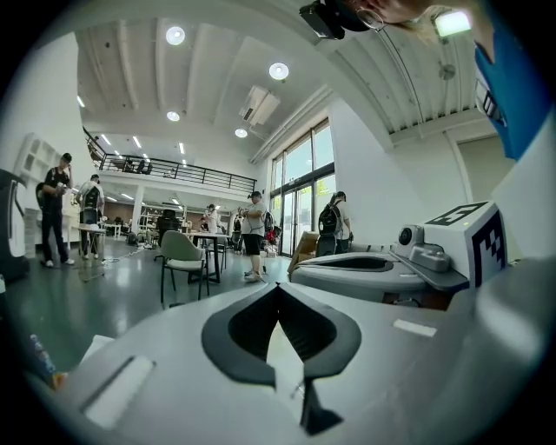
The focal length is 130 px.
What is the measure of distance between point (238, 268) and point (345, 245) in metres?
2.219

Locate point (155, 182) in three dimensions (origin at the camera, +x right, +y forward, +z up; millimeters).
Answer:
(-4856, 4087, 1471)

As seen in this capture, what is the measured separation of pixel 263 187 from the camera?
5.879 metres

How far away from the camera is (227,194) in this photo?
5.752 m

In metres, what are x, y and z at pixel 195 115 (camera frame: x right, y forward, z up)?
(-3.636, 4.393, 4.644)

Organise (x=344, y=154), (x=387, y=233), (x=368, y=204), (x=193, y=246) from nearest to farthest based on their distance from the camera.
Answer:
(x=193, y=246) → (x=387, y=233) → (x=368, y=204) → (x=344, y=154)

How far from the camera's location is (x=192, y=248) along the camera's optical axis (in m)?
1.094

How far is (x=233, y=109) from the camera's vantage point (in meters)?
4.312

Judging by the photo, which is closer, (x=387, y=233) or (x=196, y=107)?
(x=387, y=233)

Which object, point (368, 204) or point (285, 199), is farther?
point (285, 199)

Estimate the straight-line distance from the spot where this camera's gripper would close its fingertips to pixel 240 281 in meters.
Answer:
2.250

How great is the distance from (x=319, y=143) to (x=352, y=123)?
142.4 centimetres

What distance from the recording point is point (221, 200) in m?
5.912

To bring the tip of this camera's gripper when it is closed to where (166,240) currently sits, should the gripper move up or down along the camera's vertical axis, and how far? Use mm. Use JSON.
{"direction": "down", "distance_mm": 152}

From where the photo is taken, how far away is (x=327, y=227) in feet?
6.198

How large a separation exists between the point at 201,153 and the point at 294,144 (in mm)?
4307

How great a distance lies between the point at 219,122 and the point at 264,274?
6.525 metres

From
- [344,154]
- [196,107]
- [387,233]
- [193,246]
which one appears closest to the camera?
[193,246]

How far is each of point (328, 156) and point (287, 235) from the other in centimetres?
290.2

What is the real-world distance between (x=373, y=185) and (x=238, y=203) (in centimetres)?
582.9

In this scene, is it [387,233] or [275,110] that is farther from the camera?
[275,110]

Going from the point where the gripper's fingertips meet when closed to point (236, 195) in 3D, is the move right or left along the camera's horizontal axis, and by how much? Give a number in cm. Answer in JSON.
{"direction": "left", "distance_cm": 186.8}

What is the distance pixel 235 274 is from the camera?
7.810ft

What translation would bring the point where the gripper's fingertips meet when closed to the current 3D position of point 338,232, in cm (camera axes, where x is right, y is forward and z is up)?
(88.7, 166.0, -14.9)

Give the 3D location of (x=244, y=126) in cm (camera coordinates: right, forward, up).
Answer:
(-146.6, 527.7, 428.8)

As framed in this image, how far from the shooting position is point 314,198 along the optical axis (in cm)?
370.6

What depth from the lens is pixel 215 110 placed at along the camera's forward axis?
171.77 inches
